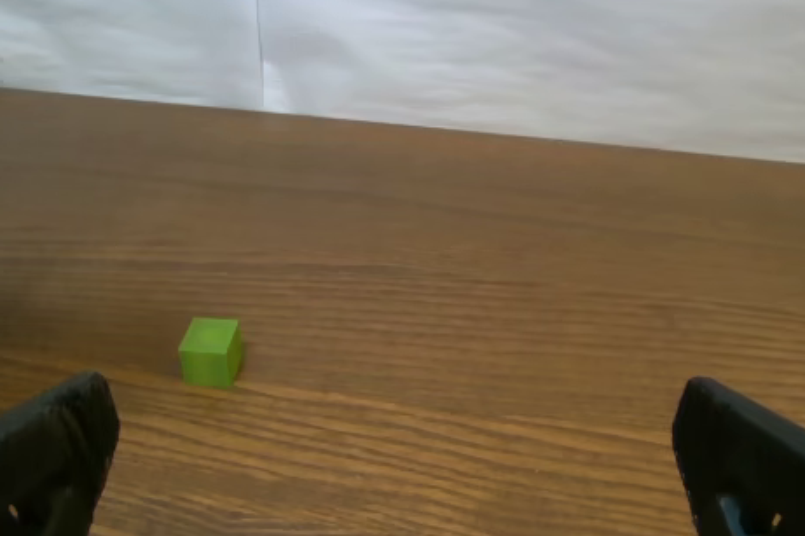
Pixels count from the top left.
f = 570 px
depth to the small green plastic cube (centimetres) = 30.6
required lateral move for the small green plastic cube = left
